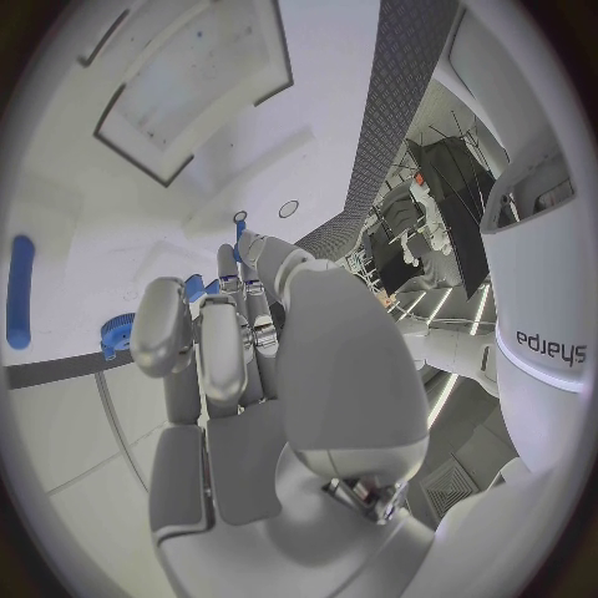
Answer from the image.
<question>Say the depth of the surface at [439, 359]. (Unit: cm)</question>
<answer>Estimated at 34.6 cm.</answer>
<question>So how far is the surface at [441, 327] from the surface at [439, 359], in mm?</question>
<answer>That's roughly 74 mm.</answer>
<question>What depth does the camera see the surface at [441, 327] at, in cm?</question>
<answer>The depth is 36.2 cm.</answer>
